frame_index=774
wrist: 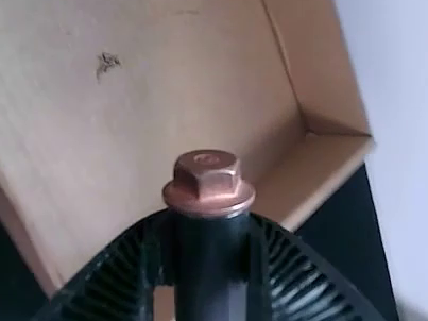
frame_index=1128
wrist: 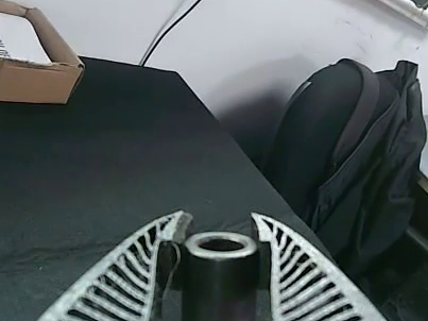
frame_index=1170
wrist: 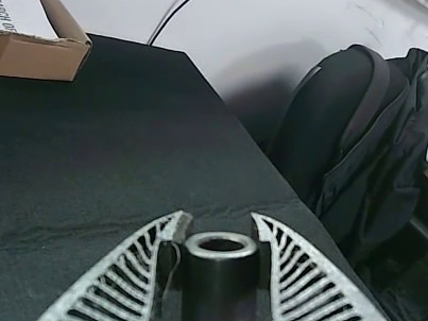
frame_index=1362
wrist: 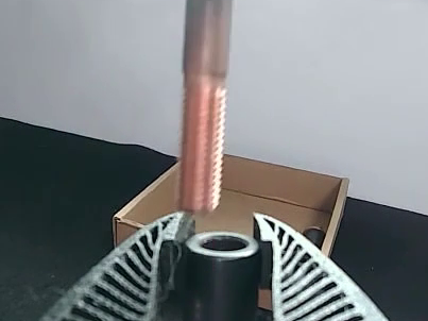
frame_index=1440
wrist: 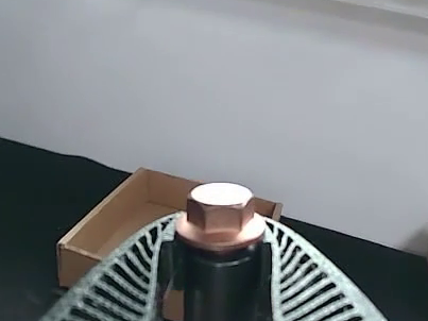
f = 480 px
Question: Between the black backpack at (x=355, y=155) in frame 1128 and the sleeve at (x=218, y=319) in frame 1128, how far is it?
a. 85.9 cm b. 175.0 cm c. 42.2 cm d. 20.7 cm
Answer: a

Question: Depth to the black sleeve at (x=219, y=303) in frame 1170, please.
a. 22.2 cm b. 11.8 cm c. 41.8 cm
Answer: b

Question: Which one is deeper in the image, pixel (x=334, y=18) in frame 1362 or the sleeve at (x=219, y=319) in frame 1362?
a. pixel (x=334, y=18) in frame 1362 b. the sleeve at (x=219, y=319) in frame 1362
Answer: a

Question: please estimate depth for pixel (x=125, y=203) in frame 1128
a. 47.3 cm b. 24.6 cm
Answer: a

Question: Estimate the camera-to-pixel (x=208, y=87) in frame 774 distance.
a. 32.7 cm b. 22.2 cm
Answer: a

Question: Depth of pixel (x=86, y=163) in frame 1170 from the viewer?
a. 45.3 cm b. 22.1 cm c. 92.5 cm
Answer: a

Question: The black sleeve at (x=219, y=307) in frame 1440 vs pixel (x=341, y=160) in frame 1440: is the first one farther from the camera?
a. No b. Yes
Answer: a

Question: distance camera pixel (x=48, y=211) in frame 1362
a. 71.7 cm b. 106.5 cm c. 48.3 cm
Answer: c

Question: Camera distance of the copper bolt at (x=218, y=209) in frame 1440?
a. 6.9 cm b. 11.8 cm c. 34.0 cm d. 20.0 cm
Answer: b

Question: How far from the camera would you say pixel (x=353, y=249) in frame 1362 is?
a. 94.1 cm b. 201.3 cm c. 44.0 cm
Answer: c

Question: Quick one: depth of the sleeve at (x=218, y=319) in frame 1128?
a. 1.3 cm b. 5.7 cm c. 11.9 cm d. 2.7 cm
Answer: c

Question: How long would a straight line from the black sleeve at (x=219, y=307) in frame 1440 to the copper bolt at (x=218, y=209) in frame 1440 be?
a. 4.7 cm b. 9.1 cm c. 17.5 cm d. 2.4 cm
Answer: d

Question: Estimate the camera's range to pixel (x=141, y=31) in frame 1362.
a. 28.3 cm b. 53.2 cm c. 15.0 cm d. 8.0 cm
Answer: b

